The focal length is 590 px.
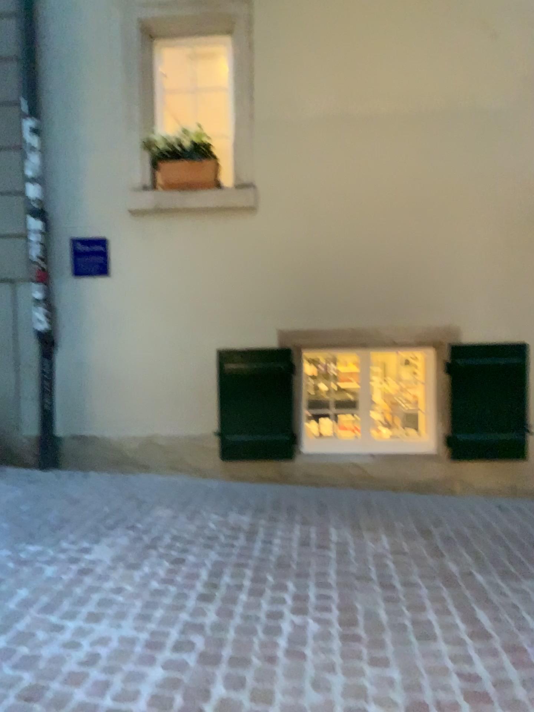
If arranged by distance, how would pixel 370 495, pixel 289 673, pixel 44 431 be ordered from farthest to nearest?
pixel 44 431 > pixel 370 495 > pixel 289 673

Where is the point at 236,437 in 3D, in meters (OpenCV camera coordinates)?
(-0.21, 0.64, 4.32)

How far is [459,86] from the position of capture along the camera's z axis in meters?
4.09

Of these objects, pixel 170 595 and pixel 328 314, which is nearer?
pixel 170 595

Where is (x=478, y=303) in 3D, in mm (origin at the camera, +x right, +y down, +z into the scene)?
(1515, -321, 4230)

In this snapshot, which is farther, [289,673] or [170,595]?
[170,595]

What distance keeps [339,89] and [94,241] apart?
2.06m

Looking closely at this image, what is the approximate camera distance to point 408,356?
4383mm

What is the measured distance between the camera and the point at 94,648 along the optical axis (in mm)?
2209

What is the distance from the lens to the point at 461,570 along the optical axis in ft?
9.70

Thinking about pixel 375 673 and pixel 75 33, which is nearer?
pixel 375 673

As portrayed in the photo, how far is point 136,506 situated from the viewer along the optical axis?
3.64 m

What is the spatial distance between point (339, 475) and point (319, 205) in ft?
6.41

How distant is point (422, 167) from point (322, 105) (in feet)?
2.71

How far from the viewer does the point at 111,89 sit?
14.0ft

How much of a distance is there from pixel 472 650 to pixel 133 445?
2.82 m

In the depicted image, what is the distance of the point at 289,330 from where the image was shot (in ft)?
14.2

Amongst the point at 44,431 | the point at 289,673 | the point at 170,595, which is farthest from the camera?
the point at 44,431

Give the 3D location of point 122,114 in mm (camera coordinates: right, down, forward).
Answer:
(-1039, -1696, 4297)

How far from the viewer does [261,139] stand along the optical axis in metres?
4.22

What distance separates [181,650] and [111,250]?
294cm

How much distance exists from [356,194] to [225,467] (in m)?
2.17

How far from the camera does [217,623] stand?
242 cm
